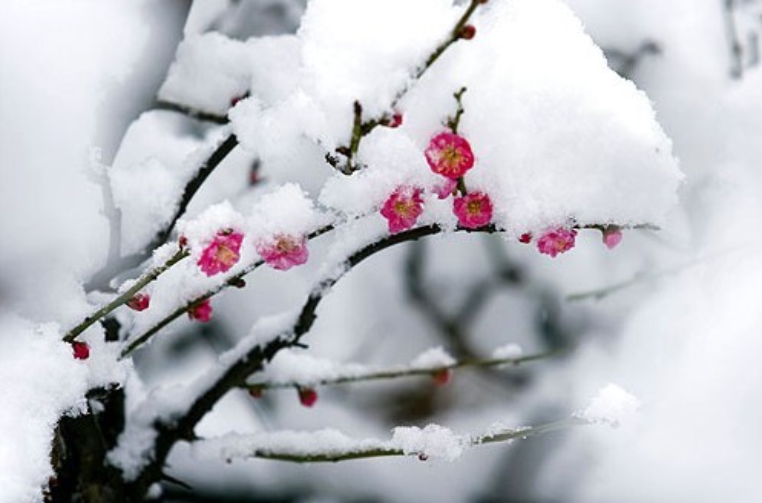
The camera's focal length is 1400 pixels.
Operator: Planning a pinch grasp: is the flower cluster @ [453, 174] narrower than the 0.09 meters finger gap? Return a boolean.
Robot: true
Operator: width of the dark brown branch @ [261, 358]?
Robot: 0.011 meters
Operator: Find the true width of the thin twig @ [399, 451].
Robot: 0.003 meters
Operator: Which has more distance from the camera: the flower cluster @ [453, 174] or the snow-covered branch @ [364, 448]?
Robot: the snow-covered branch
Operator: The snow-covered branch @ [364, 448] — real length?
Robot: 0.196 meters
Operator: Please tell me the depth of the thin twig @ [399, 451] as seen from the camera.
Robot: 0.641 meters
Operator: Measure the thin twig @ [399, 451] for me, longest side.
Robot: 0.184 meters
